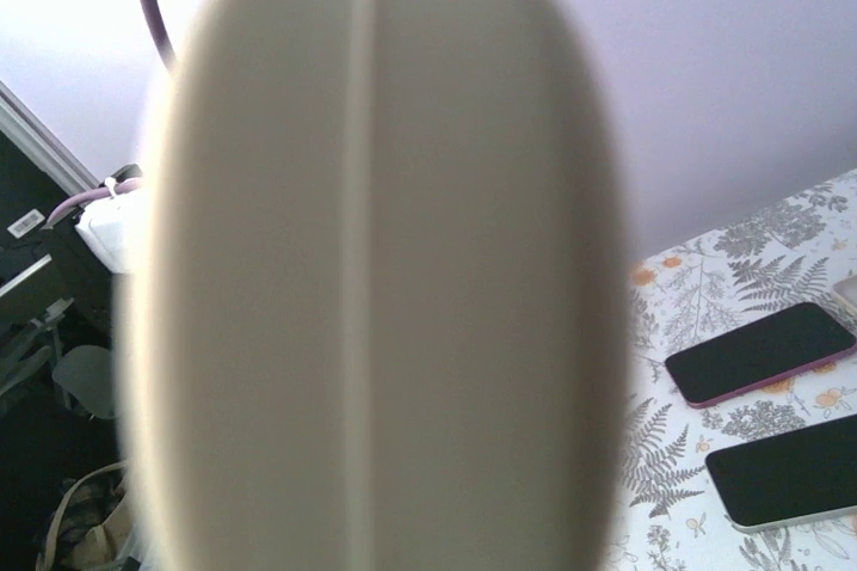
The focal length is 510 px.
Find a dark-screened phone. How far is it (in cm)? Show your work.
Position in the image: (811, 466)
Edges: (799, 429), (821, 520)
Apparent size = sqrt((821 - 799)^2 + (520 - 429)^2) = 94 px
Actual size: about 7.2 cm
Distance from the camera = focal length * actual size / apparent size = 510 * 7.2 / 94 = 39.1 cm
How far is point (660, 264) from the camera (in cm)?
65.6
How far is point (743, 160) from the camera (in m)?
0.657
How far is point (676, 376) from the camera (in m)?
0.517
